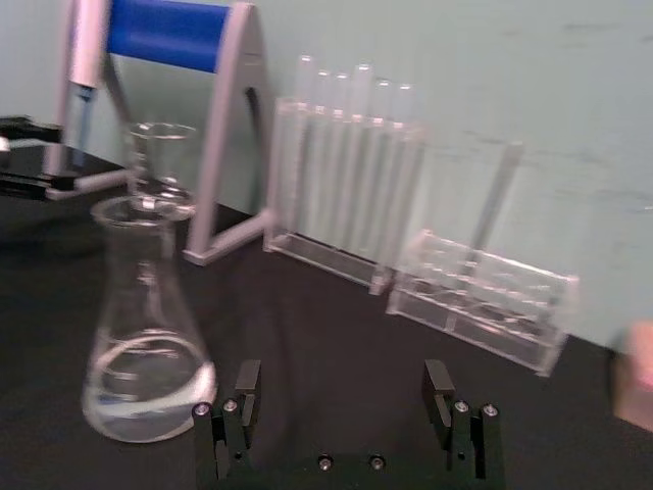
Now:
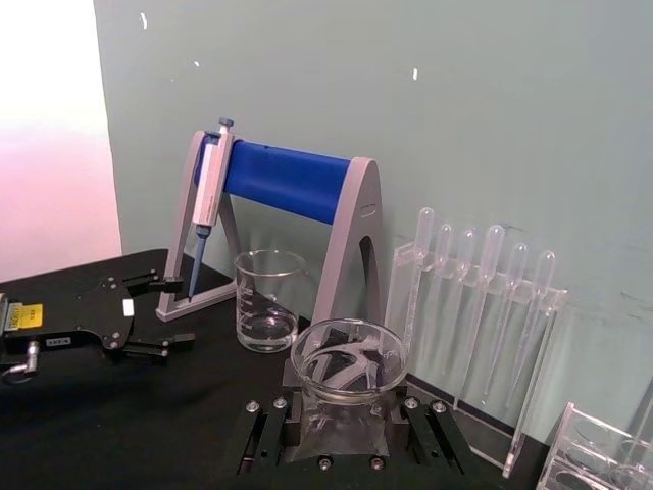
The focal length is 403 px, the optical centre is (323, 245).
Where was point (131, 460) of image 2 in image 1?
[22, 295]
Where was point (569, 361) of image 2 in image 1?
[428, 197]
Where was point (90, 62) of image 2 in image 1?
out of view
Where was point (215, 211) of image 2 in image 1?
[97, 73]
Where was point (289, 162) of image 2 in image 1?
[172, 12]
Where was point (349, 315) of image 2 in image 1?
[246, 187]
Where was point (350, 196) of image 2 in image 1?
[232, 40]
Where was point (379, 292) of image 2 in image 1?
[269, 152]
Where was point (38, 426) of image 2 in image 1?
out of view
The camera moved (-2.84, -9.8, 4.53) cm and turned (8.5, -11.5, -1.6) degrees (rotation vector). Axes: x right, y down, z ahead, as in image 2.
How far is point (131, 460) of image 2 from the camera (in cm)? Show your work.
In image 1: (22, 295)
Lens distortion: small
With the camera's turn undone = (22, 295) rotated by (-8.5, 11.5, 1.6) degrees = (125, 341)
Parallax in y = 341 - 460 = -119 px
Pixels from centre = 341 - 245 = 96 px
Depth = (focal length × move down - pixels from centre × move ahead) / parallax = (403 × (-9.8) - 96 × 4.53) / (-119) = (-3949.4 - 434.88) / (-119) = -4384.28 / (-119) = 36.8 cm
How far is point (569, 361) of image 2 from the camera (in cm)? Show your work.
In image 1: (428, 197)
Lens distortion: small
With the camera's turn undone = (428, 197) rotated by (-8.5, 11.5, 1.6) degrees = (520, 260)
Parallax in y = 260 - 361 = -101 px
Pixels from centre = 260 - 245 = 15 px
Depth = (focal length × move down - pixels from centre × move ahead) / parallax = (403 × (-9.8) - 15 × 4.53) / (-101) = (-3949.4 - 67.95) / (-101) = -4017.35 / (-101) = 39.8 cm
